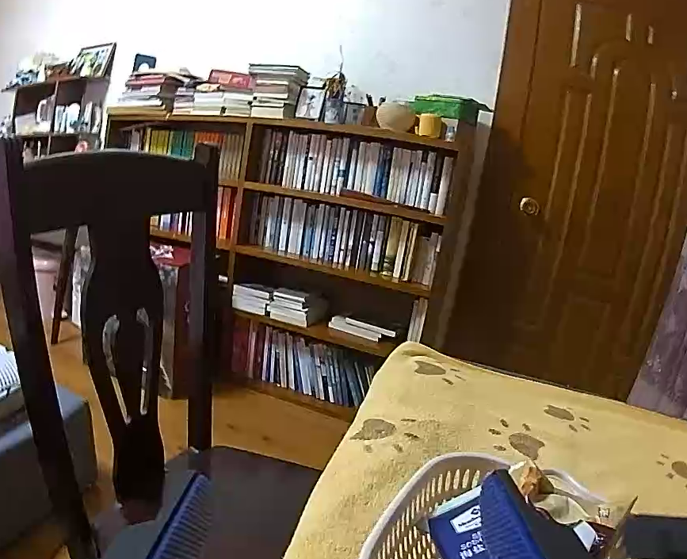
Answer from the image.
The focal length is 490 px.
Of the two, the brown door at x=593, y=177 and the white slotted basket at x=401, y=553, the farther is the brown door.
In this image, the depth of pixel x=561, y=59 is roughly 160.9 centimeters.
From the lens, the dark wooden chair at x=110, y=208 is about 60.0 centimeters away.
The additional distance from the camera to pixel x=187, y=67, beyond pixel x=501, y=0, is 49.8 centimeters.
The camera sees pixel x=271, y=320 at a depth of 192.0 centimeters.
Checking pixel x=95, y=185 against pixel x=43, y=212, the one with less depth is pixel x=43, y=212.
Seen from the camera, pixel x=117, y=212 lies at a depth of 61.3 centimeters.
